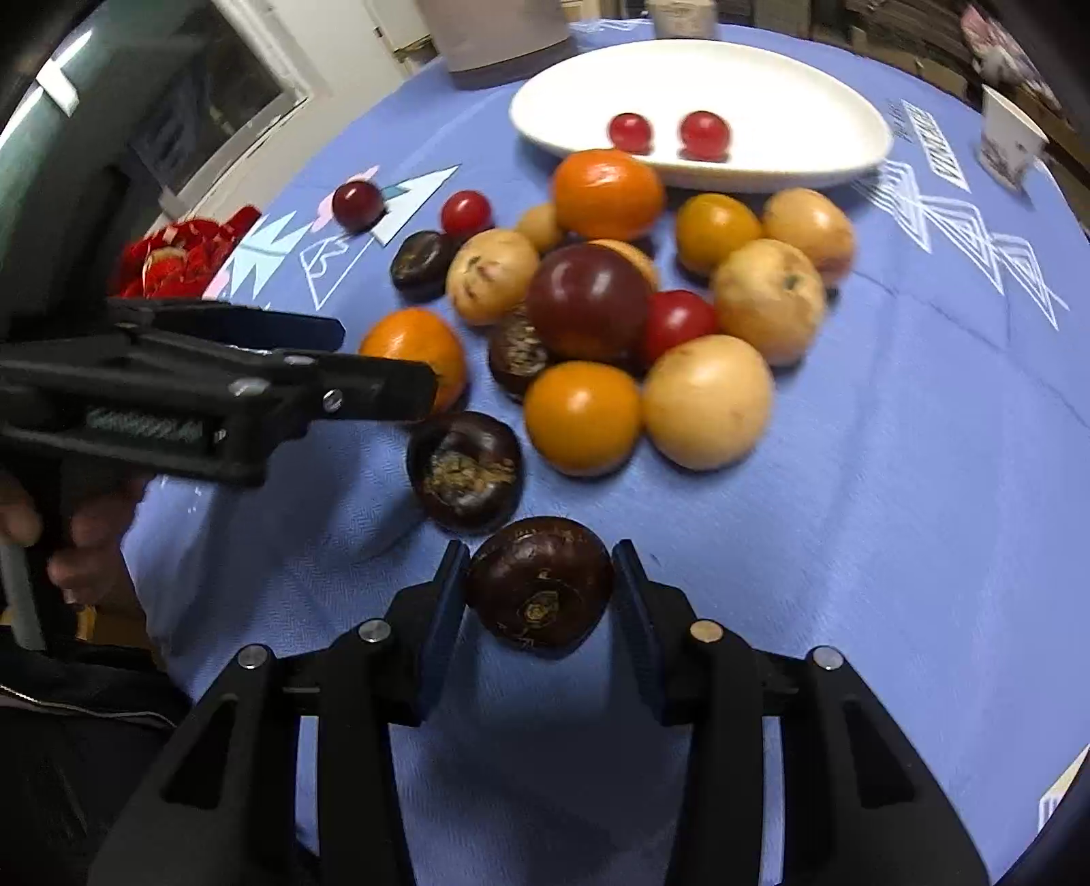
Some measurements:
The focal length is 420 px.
[request] How wide does the hand have to open to take the dark brown chestnut-like fruit located at (x=539, y=583)?
[reply] approx. 1.5 inches
[request] Which of the red tomato located at (x=679, y=315) or the dark brown chestnut-like fruit located at (x=539, y=583) is the shorter distance from the camera?
[reply] the dark brown chestnut-like fruit
[request] What depth would a depth sensor at the camera report for the big orange located at (x=607, y=195)?
[reply] approx. 5.6 inches
